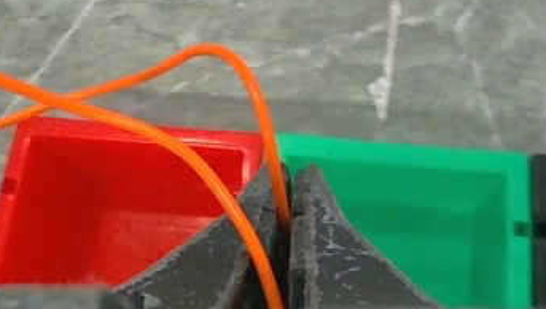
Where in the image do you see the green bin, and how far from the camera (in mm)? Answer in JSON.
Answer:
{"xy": [492, 172], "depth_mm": 308}

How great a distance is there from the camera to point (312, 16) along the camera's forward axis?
42.3cm

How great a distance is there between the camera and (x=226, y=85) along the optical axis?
416 mm

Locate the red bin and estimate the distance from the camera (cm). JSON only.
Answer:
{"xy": [15, 220], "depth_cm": 32.5}

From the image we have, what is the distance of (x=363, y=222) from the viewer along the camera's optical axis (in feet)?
1.25

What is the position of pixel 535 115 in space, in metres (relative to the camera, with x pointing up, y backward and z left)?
(0.023, -0.393, -0.154)

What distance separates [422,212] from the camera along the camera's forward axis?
1.214 ft

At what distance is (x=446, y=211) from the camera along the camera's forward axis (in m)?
0.36

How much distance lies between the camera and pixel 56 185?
1.173 ft

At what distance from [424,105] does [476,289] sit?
10.9 centimetres

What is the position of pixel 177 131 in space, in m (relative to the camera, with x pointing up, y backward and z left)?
(0.011, -0.329, 0.044)

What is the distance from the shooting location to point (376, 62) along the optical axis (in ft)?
1.35

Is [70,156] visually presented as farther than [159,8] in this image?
No

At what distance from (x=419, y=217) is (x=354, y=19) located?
0.13 m

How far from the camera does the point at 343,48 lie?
416 millimetres

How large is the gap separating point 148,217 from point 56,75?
110 millimetres

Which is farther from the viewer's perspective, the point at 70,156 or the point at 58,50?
the point at 58,50

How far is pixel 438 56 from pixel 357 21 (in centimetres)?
5.4

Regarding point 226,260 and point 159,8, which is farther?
point 159,8
